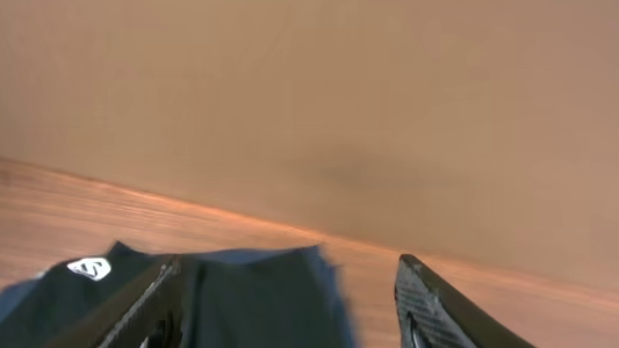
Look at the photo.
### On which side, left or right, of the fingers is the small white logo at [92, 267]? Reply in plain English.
Measured against the claw, the small white logo at [92, 267] lies left.

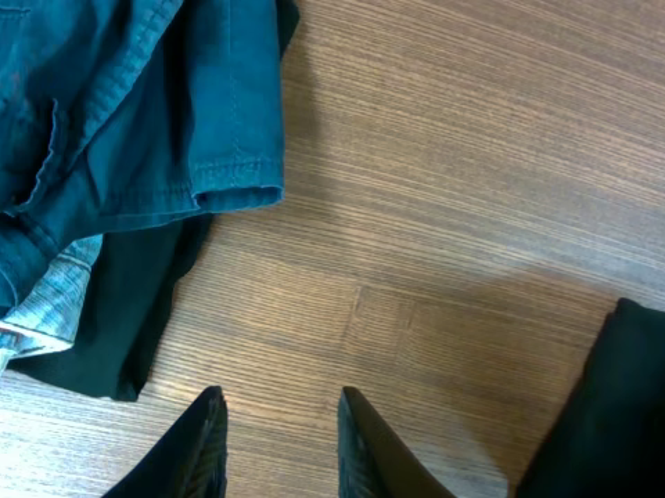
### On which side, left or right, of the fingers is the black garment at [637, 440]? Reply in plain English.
Measured against the claw, the black garment at [637, 440] lies right.

